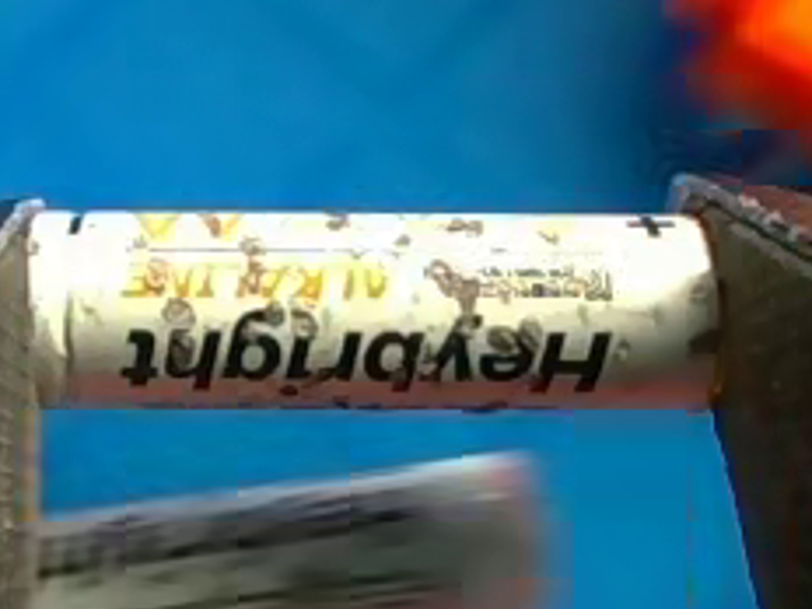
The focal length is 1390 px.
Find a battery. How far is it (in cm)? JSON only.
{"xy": [372, 306], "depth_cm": 9.7}
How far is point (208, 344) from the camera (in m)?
0.098
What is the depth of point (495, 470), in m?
0.111
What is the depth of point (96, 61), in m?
0.130
